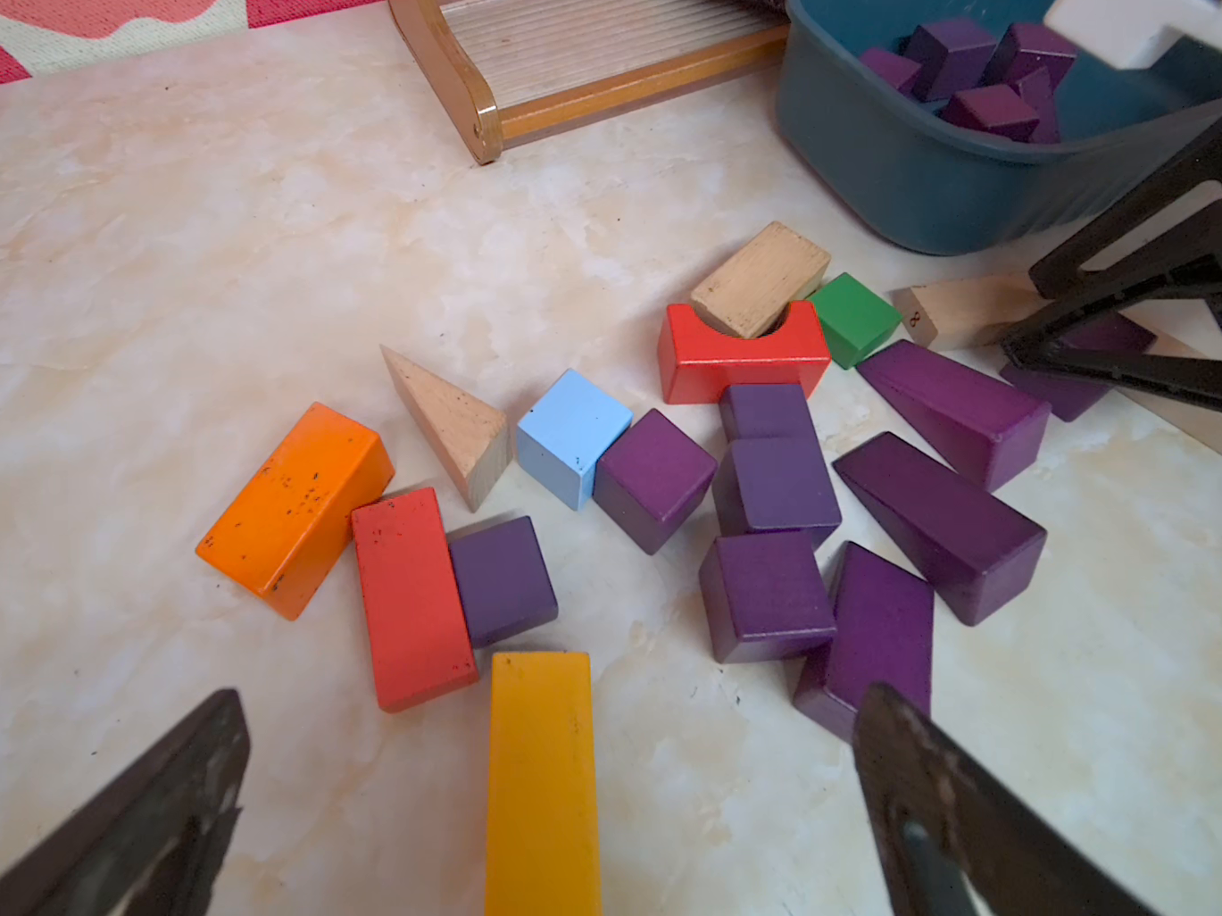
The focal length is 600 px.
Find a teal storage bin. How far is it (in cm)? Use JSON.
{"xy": [949, 189], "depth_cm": 25.2}
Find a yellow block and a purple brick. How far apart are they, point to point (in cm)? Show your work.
Yellow block: at (544, 825), depth ≈ 15.6 cm
Purple brick: at (973, 546), depth ≈ 19.2 cm
Difference across the image ≈ 14.9 cm
Depth difference = 19.2 − 15.6 = 3.6 cm
Distance = √(difference across the image² + depth difference²) = √(14.9² + 3.6²) = 15.3 cm
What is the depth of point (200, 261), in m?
0.29
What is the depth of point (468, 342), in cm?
26.5
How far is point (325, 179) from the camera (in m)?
0.33
